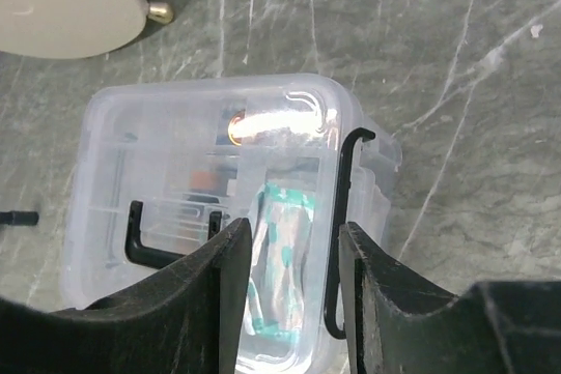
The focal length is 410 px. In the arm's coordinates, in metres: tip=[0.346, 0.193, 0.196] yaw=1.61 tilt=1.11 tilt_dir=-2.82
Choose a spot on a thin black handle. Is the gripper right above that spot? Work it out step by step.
Thin black handle: at (359, 135)
Spot straight below the gripper: (424, 234)
Error right in the picture: about -0.002 m
Error up in the picture: about 0.049 m
Picture right, in the arm's axes = (cos(yaw), sin(yaw)) = (cos(1.61), sin(1.61)) = (-0.039, 0.999)
Picture up, in the arm's axes = (-sin(yaw), cos(yaw)) = (-0.999, -0.039)
Move = error right * picture right + error up * picture up = -0.002 * (-0.039, 0.999) + 0.049 * (-0.999, -0.039) = (-0.049, -0.004) m
Target = tip + move = (0.346, 0.193) + (-0.049, -0.004) = (0.297, 0.189) m
Length of the move = sqrt((-0.049)^2 + (-0.004)^2) = 0.049 m
Lined up (within 0.02 m)? 0.049 >= 0.02, so no
